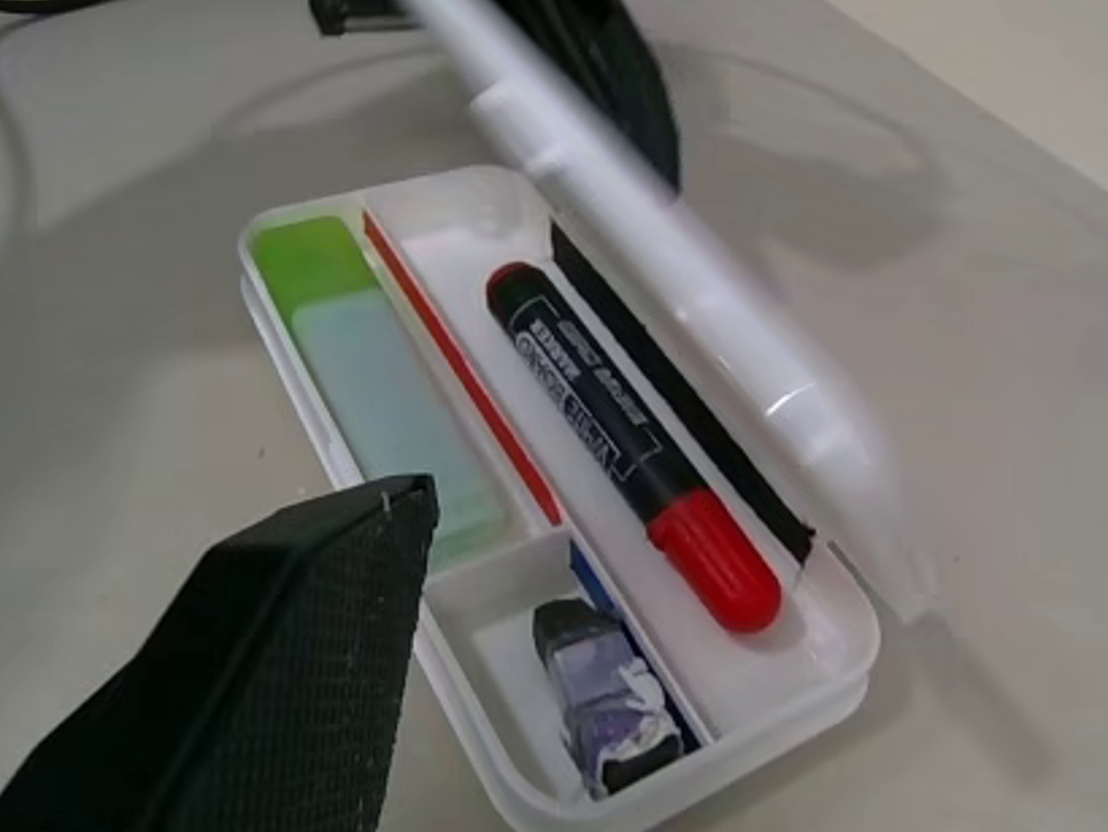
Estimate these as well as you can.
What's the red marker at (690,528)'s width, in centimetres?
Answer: 1.8 centimetres
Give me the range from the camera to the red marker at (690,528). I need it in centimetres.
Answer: 25.3 centimetres
